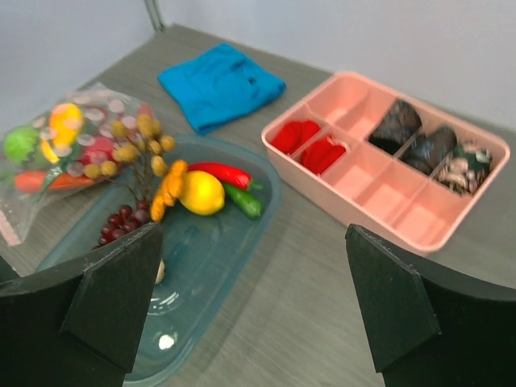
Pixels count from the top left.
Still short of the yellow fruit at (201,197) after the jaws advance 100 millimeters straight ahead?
yes
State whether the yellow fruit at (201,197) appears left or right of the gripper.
left
